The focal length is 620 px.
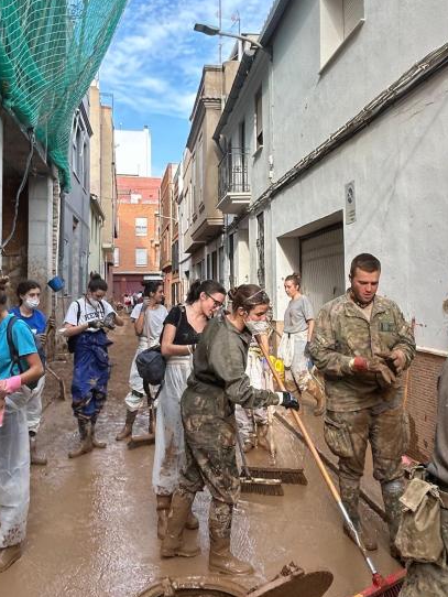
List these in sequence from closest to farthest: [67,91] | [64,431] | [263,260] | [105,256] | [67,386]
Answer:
[64,431] → [67,91] → [67,386] → [263,260] → [105,256]

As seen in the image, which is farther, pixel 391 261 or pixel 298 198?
pixel 298 198

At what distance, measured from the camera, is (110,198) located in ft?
120

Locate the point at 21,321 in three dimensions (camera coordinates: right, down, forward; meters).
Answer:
(-1.30, 0.13, 4.01)

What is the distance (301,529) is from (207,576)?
1085 millimetres

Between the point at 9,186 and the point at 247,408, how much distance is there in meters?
11.6

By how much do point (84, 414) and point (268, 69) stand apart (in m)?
8.68

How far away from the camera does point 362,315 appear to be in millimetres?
4147

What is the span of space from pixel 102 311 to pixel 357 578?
13.0ft

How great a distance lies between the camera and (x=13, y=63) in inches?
285

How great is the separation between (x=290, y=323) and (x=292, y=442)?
180 cm

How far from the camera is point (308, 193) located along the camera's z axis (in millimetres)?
9801

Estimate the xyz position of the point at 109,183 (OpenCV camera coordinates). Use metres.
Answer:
(-6.57, -6.70, 35.22)

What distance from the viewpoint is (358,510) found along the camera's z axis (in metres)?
4.52

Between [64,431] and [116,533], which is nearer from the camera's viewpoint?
[116,533]

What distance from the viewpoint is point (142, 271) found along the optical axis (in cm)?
5802

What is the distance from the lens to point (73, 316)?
6.45 meters

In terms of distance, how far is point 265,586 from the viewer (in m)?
2.52

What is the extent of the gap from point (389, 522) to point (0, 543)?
98.5 inches

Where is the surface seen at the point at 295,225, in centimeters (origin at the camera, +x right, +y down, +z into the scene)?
(123, -130, 1067)

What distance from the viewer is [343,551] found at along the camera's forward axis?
423 cm

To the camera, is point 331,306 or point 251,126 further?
point 251,126

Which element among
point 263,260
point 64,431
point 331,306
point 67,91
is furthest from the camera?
point 263,260
